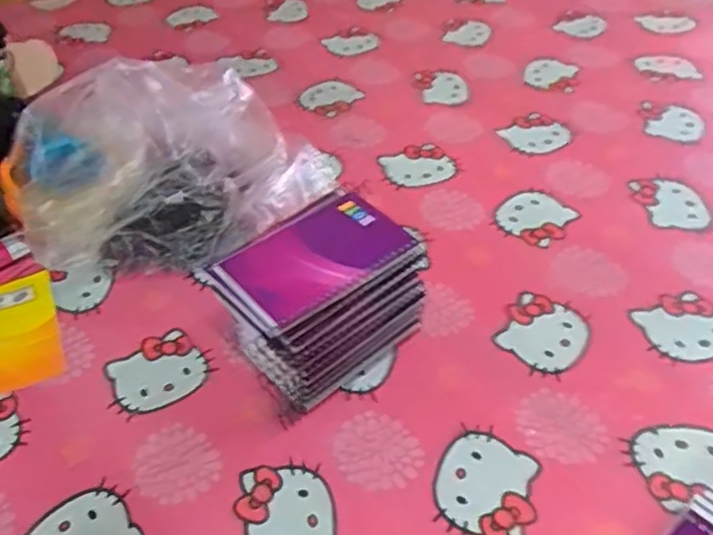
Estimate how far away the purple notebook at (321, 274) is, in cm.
48.7
